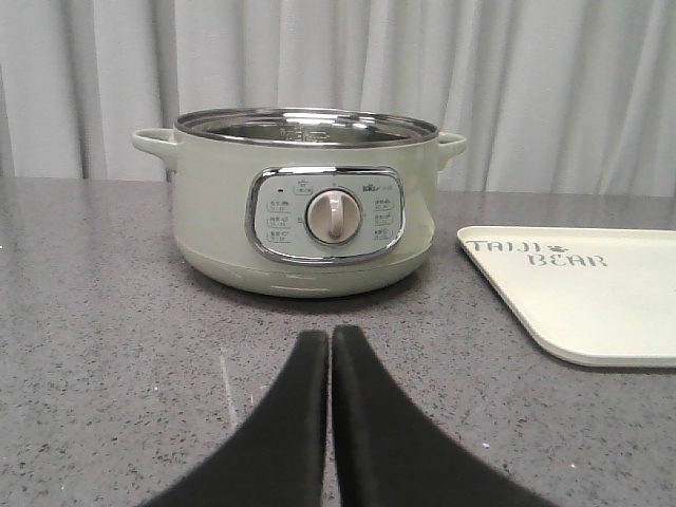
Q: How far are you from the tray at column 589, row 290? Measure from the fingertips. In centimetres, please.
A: 42
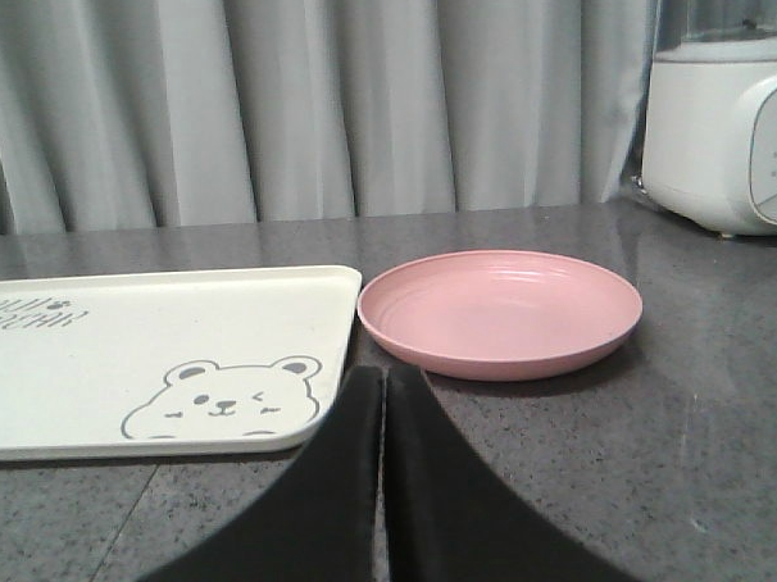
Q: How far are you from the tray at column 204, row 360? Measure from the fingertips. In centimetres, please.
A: 35
